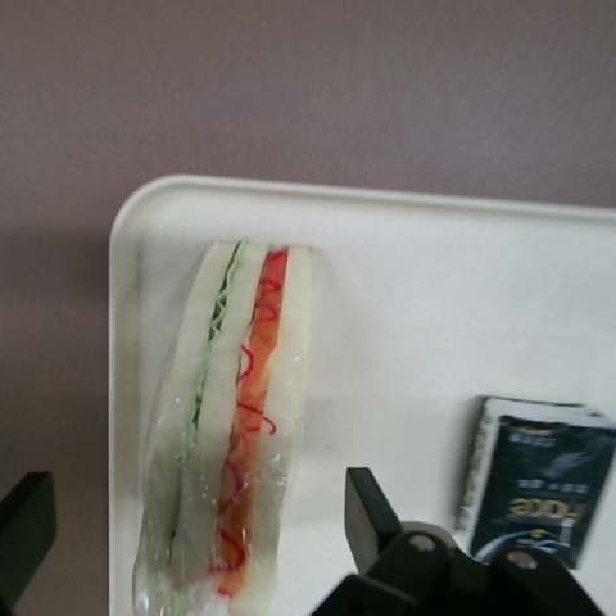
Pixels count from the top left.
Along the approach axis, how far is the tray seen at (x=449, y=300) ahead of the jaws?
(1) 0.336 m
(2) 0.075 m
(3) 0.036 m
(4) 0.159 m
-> 2
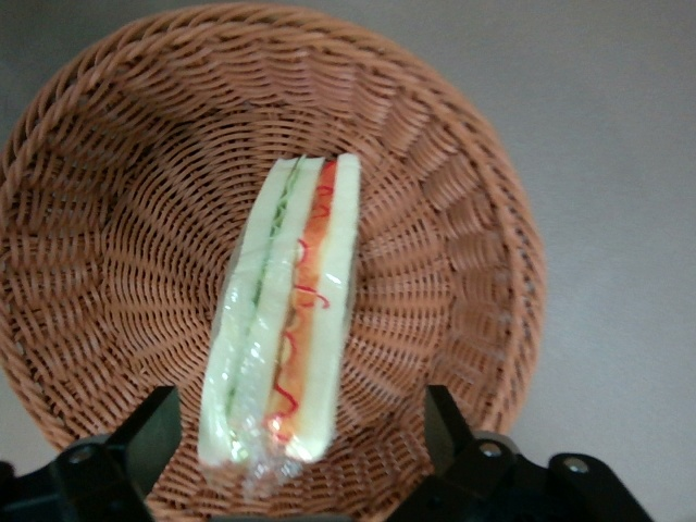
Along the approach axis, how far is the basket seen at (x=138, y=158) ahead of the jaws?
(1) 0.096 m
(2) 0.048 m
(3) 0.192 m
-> 1
